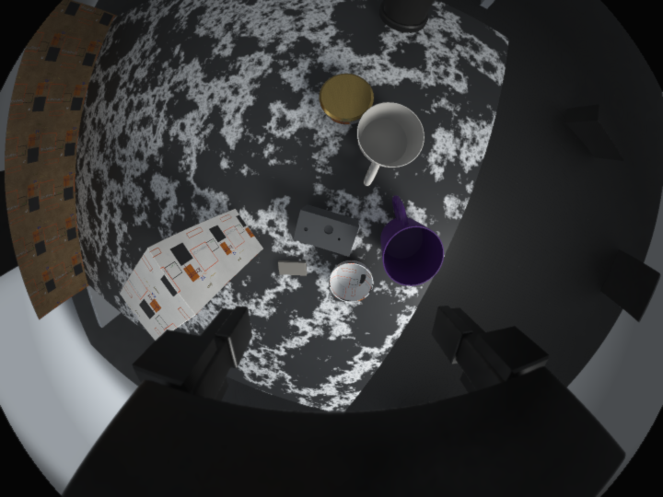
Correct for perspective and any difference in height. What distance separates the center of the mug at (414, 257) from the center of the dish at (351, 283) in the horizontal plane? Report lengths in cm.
11.8

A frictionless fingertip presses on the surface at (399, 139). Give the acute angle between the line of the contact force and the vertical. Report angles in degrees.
0

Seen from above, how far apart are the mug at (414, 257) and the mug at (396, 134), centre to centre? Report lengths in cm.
17.4

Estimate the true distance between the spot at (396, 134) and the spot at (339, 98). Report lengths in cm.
11.0

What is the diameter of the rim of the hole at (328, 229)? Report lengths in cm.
1.5

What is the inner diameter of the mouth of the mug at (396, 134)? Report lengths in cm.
8.9

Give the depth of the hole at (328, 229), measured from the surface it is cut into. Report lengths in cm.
0.5

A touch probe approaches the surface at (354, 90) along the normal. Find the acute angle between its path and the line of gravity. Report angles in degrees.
0

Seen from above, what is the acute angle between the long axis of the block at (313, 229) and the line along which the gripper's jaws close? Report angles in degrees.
15

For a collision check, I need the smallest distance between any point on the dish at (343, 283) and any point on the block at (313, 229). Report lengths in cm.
1.9

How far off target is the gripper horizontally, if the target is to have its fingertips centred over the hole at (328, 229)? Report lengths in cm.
4.1

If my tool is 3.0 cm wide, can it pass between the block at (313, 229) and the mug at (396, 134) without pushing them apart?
yep

